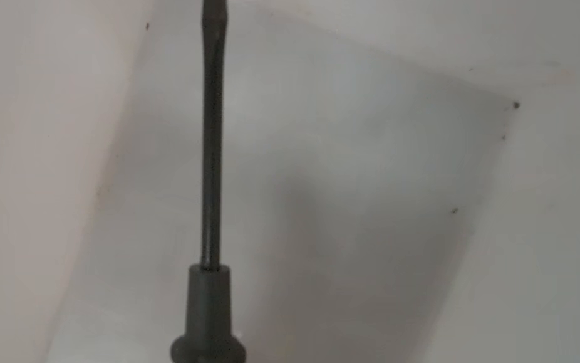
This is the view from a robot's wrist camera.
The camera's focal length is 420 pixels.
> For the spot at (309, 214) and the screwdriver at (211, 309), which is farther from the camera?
The spot at (309, 214).
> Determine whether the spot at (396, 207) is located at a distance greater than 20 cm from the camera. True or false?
False.
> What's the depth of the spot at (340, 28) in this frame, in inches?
4.7 in.
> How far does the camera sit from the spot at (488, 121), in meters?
0.125 m.
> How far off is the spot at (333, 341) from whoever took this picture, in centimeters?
11.7 cm.
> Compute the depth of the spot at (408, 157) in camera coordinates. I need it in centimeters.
12.2 cm.
